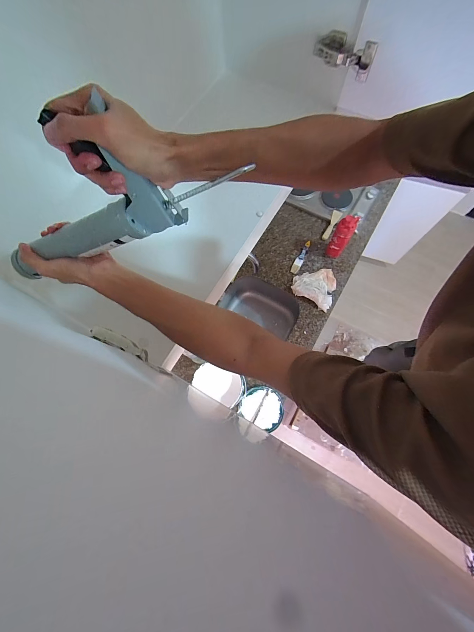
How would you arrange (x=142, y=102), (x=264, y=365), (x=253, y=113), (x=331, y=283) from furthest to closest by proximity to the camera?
(x=331, y=283), (x=253, y=113), (x=142, y=102), (x=264, y=365)

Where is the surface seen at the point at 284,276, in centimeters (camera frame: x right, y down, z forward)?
(22.5, -18.5, 124.1)

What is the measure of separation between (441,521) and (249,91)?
853mm

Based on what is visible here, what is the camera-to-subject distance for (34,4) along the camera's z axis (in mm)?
399

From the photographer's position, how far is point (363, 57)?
52.3cm

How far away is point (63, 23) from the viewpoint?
43.0 cm

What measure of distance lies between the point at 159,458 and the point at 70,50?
0.78 metres

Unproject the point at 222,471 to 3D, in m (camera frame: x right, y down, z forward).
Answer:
(-0.027, 0.289, 0.492)

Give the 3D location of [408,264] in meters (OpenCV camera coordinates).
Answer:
(1.420, -0.428, 2.186)

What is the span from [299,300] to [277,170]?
92.8 cm

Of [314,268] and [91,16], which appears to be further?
[314,268]

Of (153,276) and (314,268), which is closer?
(153,276)

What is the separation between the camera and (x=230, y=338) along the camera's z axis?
0.35 m

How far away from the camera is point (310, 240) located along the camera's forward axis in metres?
1.30

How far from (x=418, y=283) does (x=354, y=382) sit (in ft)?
7.84

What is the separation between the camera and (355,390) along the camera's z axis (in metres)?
0.24

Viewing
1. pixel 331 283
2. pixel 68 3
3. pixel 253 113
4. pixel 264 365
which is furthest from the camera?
pixel 331 283

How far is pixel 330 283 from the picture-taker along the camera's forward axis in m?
1.20

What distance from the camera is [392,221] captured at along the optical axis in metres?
2.09

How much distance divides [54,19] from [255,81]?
40.6 centimetres

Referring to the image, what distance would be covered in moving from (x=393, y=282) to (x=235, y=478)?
88.90 inches

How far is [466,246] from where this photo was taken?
6.734ft

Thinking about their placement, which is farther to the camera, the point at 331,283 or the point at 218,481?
the point at 331,283
